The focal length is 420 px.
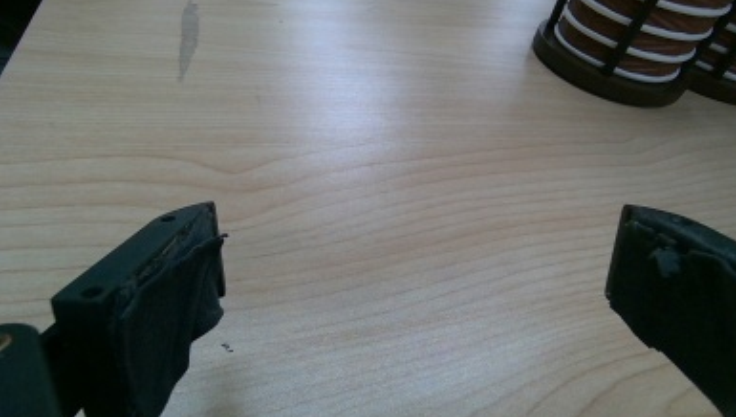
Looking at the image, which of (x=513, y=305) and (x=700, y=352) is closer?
(x=700, y=352)

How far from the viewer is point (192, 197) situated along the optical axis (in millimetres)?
149

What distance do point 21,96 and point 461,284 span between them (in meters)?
0.191

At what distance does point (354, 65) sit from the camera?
23.5 cm

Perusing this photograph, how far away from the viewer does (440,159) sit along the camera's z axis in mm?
189

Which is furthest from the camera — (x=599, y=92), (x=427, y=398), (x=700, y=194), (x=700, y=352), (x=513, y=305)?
(x=599, y=92)

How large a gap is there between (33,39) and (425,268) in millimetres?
216

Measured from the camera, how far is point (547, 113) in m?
0.237

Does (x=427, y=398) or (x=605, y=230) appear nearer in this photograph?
(x=427, y=398)

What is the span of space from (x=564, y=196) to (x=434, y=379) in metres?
0.113

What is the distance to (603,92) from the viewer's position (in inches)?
10.22

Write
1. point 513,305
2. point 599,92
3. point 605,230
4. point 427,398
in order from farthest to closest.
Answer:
point 599,92
point 605,230
point 513,305
point 427,398

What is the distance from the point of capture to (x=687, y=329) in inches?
2.92

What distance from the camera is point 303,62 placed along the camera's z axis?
0.749 feet

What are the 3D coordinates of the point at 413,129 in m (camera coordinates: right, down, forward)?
(0.022, -0.039, 0.202)

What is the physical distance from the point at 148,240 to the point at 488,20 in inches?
12.63

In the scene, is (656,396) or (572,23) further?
(572,23)

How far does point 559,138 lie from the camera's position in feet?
0.723

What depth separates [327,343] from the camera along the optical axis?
0.120 meters

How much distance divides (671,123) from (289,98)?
0.772 feet

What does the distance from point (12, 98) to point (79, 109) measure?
1.03 inches

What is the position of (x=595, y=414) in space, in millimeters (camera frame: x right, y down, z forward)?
(67, 60, 119)

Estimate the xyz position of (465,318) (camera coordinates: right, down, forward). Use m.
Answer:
(0.032, 0.036, 0.134)
